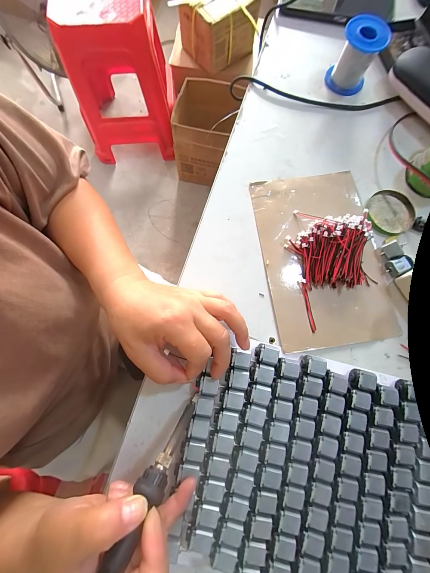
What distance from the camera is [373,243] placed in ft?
0.99

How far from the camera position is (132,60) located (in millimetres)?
837

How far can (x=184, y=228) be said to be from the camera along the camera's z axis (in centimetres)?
112.9

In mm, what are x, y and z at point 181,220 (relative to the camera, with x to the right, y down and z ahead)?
(-152, -300, 1139)

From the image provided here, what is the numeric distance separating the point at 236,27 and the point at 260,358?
4.264 ft

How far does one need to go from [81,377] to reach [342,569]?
33.3cm

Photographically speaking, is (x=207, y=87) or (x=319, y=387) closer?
(x=319, y=387)

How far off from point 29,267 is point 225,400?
215 mm

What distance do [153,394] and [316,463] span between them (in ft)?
0.56

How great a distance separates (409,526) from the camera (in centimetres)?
23.1

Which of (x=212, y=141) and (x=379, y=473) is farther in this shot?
(x=212, y=141)

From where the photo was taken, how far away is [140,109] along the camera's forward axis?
1.27 meters

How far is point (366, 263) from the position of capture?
0.986ft

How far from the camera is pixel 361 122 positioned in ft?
1.11

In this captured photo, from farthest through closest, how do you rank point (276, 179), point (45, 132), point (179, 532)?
point (276, 179), point (45, 132), point (179, 532)

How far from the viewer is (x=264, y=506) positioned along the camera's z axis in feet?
0.75

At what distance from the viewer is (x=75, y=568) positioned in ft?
0.52

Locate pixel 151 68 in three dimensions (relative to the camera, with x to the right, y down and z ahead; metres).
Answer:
(-0.220, -0.749, 0.867)

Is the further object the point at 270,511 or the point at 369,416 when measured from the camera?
the point at 369,416

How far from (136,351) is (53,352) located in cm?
8.5

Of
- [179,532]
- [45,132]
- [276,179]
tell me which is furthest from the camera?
[276,179]

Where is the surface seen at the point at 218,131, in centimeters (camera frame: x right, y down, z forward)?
(1.1, -55.0, 89.2)

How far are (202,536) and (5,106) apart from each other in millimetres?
417
